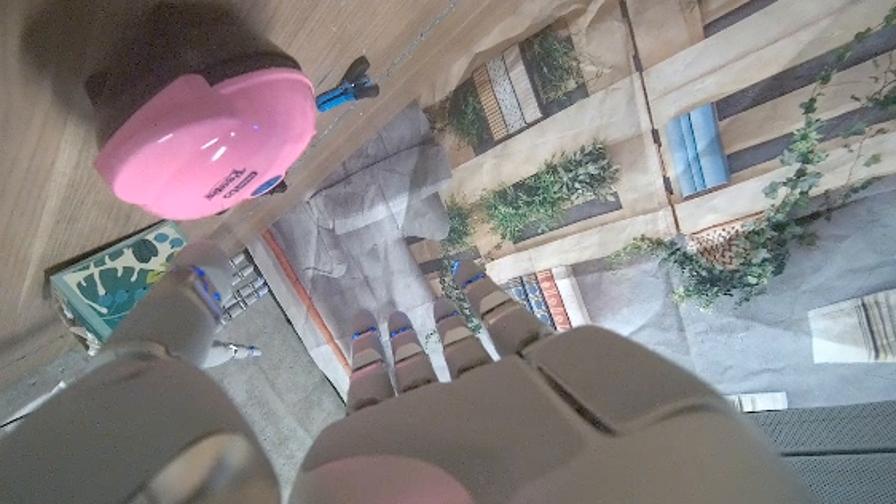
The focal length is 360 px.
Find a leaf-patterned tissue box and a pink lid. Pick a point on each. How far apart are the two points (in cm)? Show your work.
Leaf-patterned tissue box: pixel (104, 284), depth ≈ 37.4 cm
Pink lid: pixel (203, 150), depth ≈ 16.2 cm
Difference in the image plane ≈ 23.1 cm
Depth difference = 37.4 - 16.2 = 21.2 cm
Total distance = √(difference in the image plane² + depth difference²) = √(23.1² + 21.2²) = 31.4 cm
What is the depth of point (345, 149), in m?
0.74
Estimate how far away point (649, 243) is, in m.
0.64
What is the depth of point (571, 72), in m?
0.59
